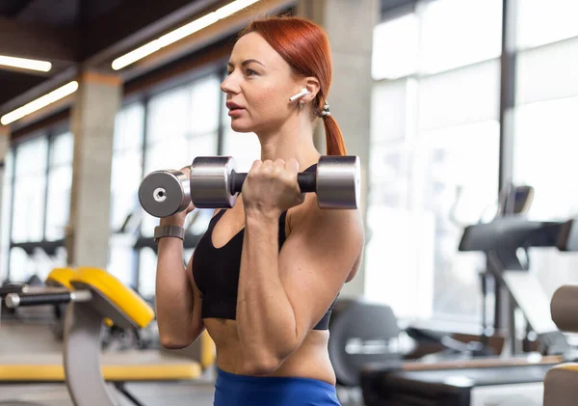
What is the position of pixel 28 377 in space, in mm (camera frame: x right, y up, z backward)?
(-1215, -813, -3494)

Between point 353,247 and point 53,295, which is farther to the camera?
point 53,295

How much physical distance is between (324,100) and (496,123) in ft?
19.4

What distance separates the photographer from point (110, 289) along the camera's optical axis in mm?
2465

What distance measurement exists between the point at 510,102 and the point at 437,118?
3.67ft

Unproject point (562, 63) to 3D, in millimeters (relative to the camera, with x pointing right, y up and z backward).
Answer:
(2332, 1193, -6398)

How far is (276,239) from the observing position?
1.23m

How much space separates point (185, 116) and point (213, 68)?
1186 millimetres

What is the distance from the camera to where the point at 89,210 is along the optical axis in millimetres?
10242

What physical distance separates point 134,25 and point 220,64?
2546 millimetres

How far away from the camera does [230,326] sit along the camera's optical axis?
1343 millimetres

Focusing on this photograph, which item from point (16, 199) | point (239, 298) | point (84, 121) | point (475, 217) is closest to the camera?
point (239, 298)

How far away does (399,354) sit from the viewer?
5664mm

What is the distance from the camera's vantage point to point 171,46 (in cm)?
916

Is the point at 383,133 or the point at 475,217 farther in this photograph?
the point at 383,133

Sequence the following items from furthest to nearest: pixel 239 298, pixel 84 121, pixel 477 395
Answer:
pixel 84 121
pixel 477 395
pixel 239 298

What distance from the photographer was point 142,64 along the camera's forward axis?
10.2m

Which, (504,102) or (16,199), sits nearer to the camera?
(504,102)

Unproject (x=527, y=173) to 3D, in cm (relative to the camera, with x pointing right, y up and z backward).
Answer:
(212, 27, -665)

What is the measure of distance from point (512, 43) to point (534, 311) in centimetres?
319

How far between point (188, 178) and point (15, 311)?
871 centimetres

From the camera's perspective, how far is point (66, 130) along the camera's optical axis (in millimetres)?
17109

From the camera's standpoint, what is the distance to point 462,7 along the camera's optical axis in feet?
24.7
